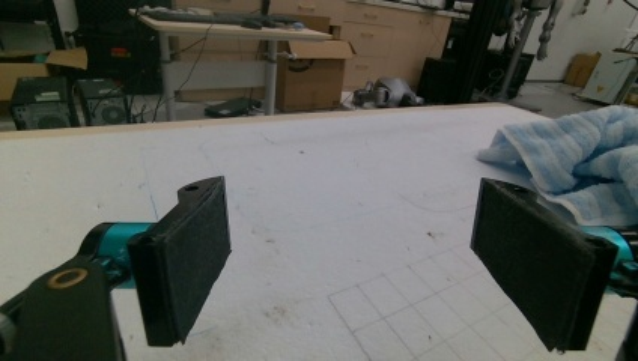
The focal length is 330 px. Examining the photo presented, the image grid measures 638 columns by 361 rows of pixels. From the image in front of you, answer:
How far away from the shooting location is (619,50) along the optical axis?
3136 mm

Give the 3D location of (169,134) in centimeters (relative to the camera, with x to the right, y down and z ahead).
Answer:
(-15.6, -4.8, 34.0)

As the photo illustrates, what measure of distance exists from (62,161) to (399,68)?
119.16 inches

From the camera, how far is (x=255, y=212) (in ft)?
0.772

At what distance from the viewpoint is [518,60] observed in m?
3.131

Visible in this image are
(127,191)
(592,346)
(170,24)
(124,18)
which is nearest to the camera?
(592,346)

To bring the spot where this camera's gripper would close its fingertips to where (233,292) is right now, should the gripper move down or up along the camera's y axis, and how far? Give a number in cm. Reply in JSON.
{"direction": "down", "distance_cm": 5.1}

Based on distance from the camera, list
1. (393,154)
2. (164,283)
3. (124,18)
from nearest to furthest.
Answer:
(164,283) < (393,154) < (124,18)

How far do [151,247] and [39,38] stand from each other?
282.5 centimetres

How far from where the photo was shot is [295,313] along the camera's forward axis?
16.4 cm

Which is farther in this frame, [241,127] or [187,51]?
[187,51]

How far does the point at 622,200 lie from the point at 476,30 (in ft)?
5.113

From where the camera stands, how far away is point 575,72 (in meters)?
3.911

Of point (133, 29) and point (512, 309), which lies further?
point (133, 29)

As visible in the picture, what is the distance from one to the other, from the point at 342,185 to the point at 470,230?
107mm

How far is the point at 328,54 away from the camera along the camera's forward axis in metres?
2.350

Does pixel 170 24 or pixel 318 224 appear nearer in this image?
pixel 318 224

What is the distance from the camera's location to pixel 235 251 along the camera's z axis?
0.198 meters

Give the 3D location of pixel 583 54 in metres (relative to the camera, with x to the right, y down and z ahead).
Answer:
(3.128, -1.492, 3.842)

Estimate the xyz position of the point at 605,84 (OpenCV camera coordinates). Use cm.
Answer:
(288.6, -96.4, 326.7)

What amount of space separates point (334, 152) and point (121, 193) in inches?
7.81

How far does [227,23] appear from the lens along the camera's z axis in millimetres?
1624

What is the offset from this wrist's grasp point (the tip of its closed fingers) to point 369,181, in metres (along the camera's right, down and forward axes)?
(0.036, -0.007, 0.185)

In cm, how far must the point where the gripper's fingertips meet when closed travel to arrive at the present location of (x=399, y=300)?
9.5

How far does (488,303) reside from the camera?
185mm

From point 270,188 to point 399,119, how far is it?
11.13 inches

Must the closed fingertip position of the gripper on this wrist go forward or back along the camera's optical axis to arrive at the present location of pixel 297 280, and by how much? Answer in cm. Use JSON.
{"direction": "forward", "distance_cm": 7.0}
